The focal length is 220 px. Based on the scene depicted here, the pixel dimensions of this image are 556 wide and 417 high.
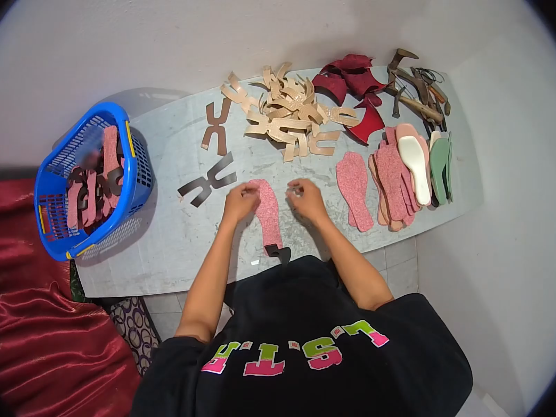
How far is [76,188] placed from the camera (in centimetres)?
50.8

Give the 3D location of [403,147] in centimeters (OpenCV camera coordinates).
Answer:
(40.2, -19.3, 57.8)

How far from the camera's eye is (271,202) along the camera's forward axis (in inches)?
25.78

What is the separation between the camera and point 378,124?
64.5cm

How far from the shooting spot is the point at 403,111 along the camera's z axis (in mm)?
649

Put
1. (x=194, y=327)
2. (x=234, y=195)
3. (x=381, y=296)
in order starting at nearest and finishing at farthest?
(x=194, y=327)
(x=381, y=296)
(x=234, y=195)

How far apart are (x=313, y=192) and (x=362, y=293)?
0.280 m

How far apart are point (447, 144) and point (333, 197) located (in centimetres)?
48.0

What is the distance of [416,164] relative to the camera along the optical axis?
0.574m

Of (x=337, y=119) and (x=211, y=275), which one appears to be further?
(x=337, y=119)

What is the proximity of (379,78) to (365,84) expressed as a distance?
0.156m

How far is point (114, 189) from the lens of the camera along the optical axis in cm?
46.5

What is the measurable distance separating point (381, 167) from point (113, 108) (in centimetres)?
85.5

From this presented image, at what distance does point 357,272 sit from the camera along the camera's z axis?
418 mm

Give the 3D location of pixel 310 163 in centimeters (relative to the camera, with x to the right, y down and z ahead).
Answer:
(10.4, -14.1, 66.2)

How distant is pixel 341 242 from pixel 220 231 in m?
0.280

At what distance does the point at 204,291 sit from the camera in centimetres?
40.1

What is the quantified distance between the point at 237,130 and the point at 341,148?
0.342m

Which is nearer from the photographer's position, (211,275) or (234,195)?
(211,275)

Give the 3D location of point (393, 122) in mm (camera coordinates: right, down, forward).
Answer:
(435, -322, 672)

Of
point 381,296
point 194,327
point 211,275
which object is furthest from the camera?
point 211,275

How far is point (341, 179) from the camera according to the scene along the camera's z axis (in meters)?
0.654

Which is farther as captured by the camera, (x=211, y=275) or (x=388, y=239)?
(x=388, y=239)
